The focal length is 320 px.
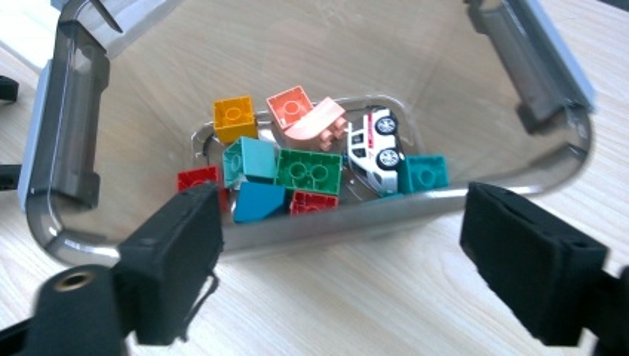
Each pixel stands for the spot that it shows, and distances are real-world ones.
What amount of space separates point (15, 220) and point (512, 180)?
1.140 feet

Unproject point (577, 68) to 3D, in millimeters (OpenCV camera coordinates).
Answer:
(136, -56, 165)

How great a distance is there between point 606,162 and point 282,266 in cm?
28.7

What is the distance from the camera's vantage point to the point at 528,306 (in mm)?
69

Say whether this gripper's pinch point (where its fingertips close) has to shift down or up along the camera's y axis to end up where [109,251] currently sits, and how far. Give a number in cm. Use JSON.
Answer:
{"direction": "down", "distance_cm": 2.1}

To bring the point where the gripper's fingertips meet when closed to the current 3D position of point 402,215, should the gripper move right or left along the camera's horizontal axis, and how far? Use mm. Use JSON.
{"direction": "right", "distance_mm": 26}

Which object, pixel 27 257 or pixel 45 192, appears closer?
pixel 45 192

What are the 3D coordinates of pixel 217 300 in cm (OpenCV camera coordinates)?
(-7.0, 8.9, 23.4)

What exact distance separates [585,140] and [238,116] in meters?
0.22

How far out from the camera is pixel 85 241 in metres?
0.12

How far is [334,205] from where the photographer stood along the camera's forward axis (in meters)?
0.23

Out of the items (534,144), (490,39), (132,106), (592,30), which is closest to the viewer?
(534,144)

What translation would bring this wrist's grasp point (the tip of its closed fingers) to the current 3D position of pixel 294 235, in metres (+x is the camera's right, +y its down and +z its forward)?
(-0.016, 0.015, 0.009)

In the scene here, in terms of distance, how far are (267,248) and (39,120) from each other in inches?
4.87

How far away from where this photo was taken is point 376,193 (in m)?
0.26

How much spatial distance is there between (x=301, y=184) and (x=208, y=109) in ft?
0.41

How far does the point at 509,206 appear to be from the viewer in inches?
3.00

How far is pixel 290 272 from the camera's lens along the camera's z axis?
0.24 m

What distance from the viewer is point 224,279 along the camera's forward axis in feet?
0.79

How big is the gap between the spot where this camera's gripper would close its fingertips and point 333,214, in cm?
1.3

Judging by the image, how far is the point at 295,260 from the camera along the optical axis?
0.801 feet

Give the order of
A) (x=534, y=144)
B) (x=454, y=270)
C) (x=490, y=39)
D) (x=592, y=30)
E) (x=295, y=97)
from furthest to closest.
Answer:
1. (x=592, y=30)
2. (x=295, y=97)
3. (x=454, y=270)
4. (x=490, y=39)
5. (x=534, y=144)

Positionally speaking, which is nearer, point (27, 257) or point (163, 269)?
point (163, 269)

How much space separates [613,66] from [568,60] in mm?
224

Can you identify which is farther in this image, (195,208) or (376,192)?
(376,192)

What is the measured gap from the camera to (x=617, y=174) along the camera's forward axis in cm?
27.0

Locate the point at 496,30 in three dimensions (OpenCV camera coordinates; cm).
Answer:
(10.2, -8.3, 18.0)
